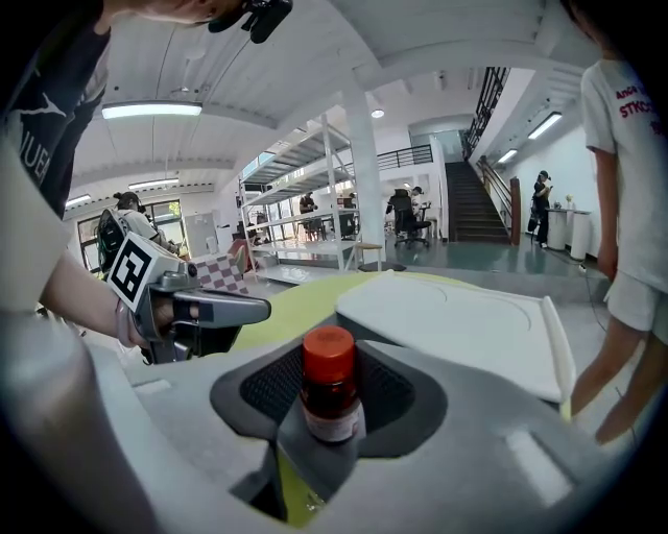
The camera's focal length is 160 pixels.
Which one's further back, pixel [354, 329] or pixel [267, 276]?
Pixel [267, 276].

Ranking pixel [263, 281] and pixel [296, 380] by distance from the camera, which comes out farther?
Pixel [263, 281].

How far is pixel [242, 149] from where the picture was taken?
2.76 m.

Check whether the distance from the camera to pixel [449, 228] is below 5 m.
Yes.

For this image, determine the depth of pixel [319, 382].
0.08 m.

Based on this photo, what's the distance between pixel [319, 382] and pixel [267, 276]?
2.66 m.

